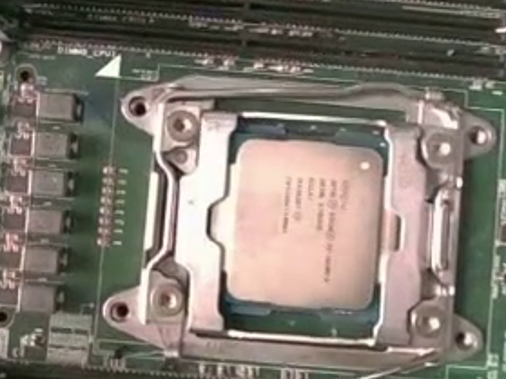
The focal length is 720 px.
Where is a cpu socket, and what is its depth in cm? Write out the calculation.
Position in the image: (305, 205)
Opposite edges: (146, 212), (458, 233)
Size in the image = sqrt((458 - 146)^2 + (233 - 212)^2) = 313 px
Physical size ≈ 8.4 cm
Distance from the camera = focal length * physical size / size in the image = 720 * 8.4 / 313 = 19.3 cm
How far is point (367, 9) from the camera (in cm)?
20.0
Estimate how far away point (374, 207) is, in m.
0.191
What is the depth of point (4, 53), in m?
0.194
